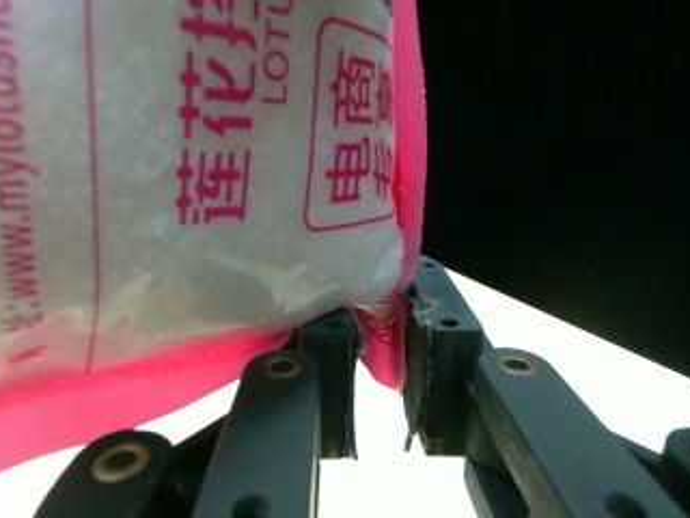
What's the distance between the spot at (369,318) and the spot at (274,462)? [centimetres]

4.0cm

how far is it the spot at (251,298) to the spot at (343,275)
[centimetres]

1.7cm

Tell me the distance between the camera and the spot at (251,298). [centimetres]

7.6cm

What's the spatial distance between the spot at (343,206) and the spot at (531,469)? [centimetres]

4.5cm

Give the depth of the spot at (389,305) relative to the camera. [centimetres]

9.0cm

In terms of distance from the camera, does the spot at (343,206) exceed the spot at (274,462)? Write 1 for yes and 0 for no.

1

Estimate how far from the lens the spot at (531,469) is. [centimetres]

5.6cm

